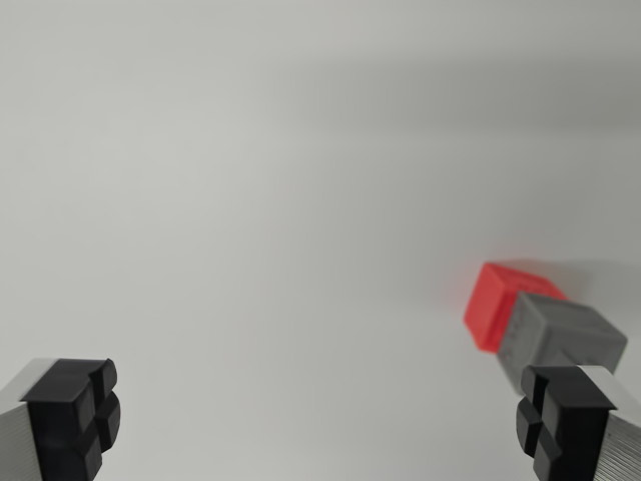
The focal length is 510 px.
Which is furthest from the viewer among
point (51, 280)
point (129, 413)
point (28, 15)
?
point (129, 413)

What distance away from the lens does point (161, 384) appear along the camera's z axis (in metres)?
0.464

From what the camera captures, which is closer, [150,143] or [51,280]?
[150,143]

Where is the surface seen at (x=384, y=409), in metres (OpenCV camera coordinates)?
(0.051, 0.151, 0.461)

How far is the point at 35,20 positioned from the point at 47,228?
0.163 m

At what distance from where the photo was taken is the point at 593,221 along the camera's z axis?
0.408 m

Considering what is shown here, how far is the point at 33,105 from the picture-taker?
401 mm

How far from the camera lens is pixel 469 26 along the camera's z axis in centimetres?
37.2

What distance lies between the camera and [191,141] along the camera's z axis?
403mm

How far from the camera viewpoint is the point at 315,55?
382mm

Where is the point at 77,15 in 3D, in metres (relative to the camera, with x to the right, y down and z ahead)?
(-0.187, -0.170, 0.382)

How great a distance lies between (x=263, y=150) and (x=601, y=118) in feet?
0.849

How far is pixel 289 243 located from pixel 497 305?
170 mm

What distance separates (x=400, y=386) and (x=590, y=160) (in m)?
0.244

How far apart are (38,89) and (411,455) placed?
444mm

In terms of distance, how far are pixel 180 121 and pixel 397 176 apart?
176 mm

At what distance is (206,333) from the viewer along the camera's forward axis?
1.469 feet

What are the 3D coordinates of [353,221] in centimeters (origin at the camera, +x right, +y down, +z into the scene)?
(2.1, -1.7, 41.5)

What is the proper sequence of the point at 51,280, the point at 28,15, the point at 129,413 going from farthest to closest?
the point at 129,413 > the point at 51,280 > the point at 28,15

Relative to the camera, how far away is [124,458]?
48.7 centimetres

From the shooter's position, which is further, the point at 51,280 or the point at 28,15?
the point at 51,280

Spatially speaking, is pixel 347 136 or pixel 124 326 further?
pixel 124 326

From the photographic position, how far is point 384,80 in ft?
1.263
